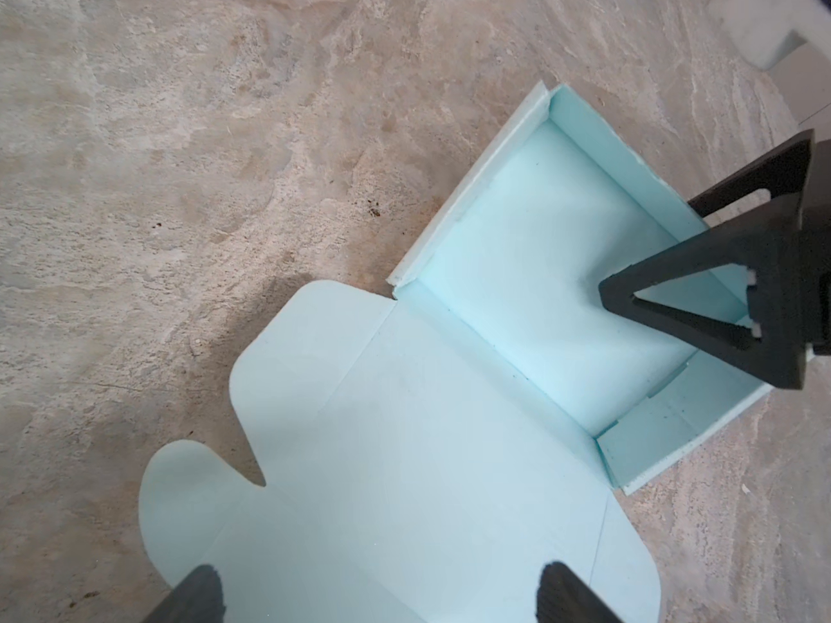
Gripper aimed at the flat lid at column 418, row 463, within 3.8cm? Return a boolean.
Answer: False
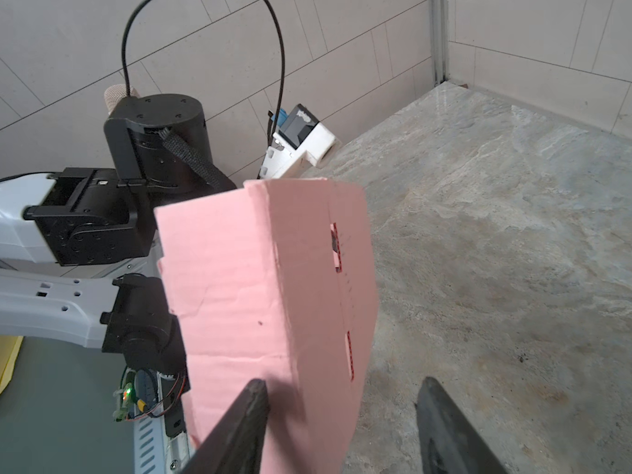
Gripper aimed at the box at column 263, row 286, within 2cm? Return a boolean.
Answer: False
